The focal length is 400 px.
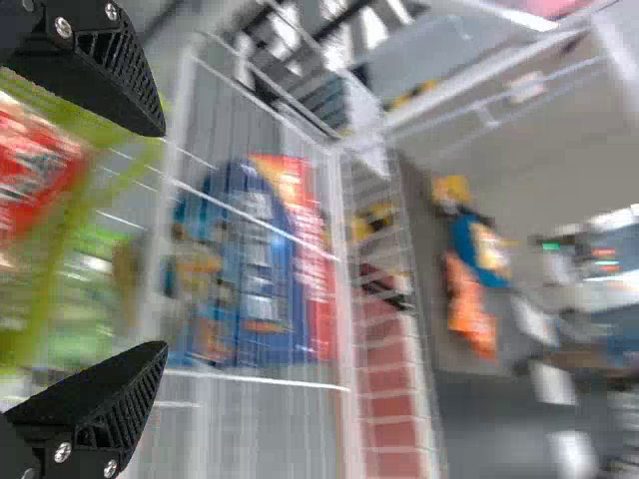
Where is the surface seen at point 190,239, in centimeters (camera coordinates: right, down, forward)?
(-17.1, 0.4, 50.2)

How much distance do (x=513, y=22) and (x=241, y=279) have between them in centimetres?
41.2

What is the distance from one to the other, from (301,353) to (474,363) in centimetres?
100.2

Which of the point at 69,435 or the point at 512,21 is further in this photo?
the point at 512,21

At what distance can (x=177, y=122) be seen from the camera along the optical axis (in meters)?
0.378

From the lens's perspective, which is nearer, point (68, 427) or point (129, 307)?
point (68, 427)

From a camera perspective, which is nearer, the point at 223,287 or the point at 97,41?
the point at 97,41

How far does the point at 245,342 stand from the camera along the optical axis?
17.53 inches

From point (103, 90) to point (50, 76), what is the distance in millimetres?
13

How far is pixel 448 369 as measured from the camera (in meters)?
1.120

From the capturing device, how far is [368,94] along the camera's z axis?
217.4 cm

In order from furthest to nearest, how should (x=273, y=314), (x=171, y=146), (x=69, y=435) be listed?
(x=273, y=314) → (x=171, y=146) → (x=69, y=435)

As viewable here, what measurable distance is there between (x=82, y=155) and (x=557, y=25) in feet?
1.627

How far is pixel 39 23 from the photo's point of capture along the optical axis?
8.8 centimetres

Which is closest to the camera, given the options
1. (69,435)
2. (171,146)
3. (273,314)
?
(69,435)

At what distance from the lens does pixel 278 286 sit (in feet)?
1.546

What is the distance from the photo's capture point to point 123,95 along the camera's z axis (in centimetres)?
12.0

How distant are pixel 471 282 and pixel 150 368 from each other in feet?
4.577

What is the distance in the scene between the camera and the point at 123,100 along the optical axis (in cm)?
12.3

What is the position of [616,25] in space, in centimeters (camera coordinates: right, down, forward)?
(28.9, -21.0, 38.6)

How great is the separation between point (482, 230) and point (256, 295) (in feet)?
4.374

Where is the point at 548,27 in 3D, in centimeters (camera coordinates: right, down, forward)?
(24.5, -22.9, 42.4)

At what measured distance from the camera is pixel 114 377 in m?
0.128
